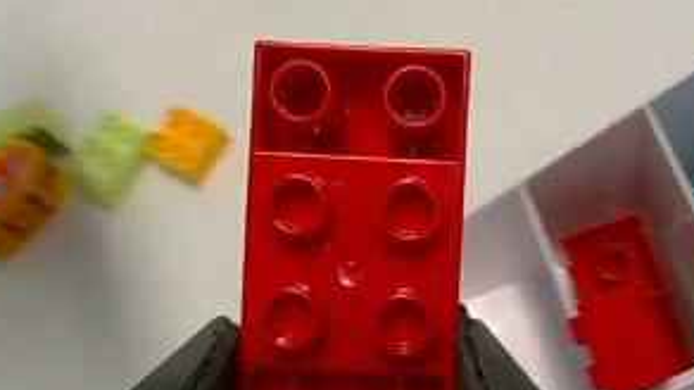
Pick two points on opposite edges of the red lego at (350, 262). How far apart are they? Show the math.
Actual size ≈ 3.0 cm
Edges: (246, 258), (460, 268)
Apparent size = sqrt((460 - 246)^2 + (268 - 258)^2) = 214 px
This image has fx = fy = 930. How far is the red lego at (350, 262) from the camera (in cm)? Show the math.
Distance from the camera = focal length * actual size / apparent size = 930 * 3.0 / 214 = 13.0 cm
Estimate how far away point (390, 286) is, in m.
0.131
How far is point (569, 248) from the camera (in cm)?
35.2
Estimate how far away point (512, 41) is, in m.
0.492
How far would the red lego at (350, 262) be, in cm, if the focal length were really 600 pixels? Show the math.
Distance from the camera = focal length * actual size / apparent size = 600 * 3.0 / 214 = 8.4 cm
